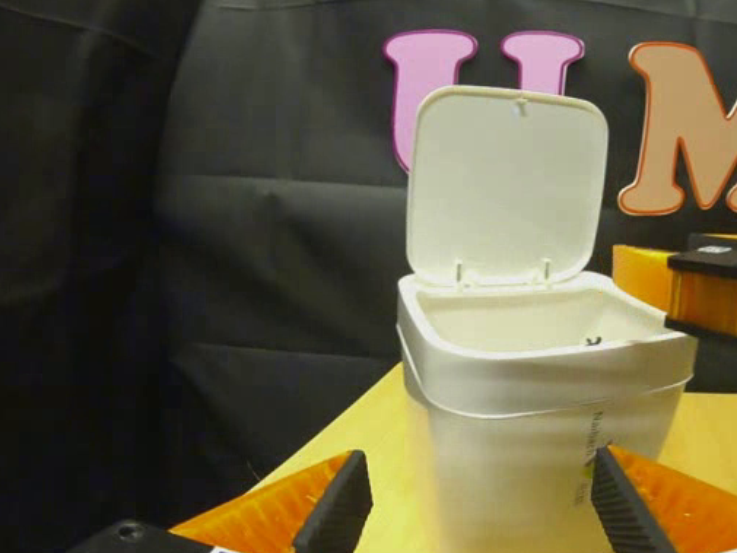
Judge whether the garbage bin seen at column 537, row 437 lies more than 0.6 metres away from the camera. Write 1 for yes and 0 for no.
0
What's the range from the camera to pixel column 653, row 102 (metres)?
About 0.51 metres from the camera.
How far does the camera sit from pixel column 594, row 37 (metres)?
It's 0.54 metres away.
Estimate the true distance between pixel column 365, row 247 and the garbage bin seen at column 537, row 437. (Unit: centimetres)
55 centimetres or so.
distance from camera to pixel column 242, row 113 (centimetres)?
Its depth is about 76 centimetres.
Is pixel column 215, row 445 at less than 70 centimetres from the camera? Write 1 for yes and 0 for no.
0
